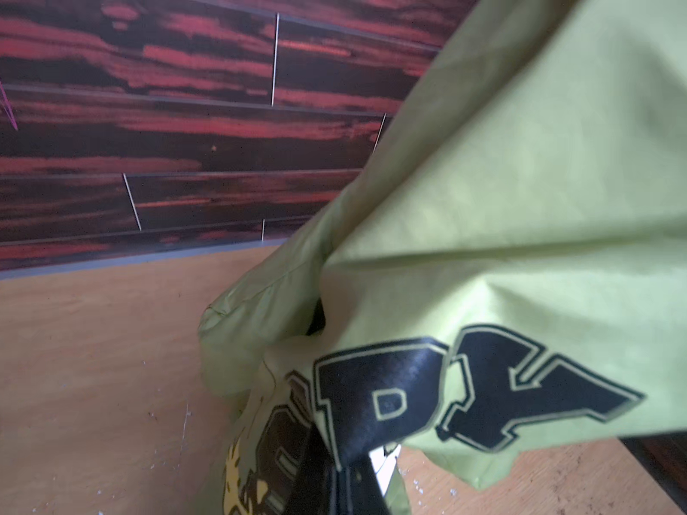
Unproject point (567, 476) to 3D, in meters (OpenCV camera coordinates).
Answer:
(0.341, 0.314, 0.448)

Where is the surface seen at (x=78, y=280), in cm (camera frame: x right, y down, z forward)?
(-44.4, 3.6, 46.5)

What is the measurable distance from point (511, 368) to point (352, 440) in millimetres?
41

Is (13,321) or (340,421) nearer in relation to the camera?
(340,421)

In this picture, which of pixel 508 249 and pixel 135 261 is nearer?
pixel 508 249

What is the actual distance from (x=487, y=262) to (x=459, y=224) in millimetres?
10

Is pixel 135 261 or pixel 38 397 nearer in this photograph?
pixel 38 397

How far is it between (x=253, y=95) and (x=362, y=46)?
191 millimetres

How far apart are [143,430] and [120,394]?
0.060 m

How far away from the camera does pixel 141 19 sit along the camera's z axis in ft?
1.111

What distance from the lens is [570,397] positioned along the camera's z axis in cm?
6.8

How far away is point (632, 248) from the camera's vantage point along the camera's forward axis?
0.059 metres

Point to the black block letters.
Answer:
(465, 392)

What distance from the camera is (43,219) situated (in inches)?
17.17

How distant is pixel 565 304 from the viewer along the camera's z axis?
0.062 m

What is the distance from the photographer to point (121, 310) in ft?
1.469

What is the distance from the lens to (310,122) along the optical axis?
1.692 feet

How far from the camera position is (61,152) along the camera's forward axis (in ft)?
1.278
